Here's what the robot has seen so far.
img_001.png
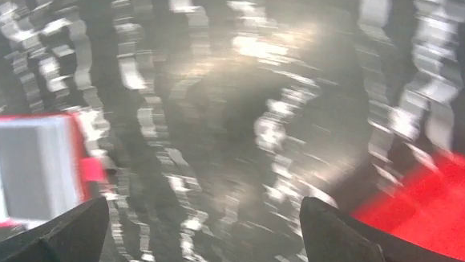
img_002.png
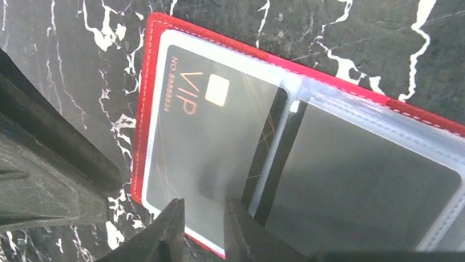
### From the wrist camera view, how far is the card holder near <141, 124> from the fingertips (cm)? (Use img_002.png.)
5.4 centimetres in a straight line.

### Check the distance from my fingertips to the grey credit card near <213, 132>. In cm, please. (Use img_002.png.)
About 3.1 centimetres.

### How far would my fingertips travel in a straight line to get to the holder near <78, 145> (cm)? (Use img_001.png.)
Close to 19.9 centimetres.

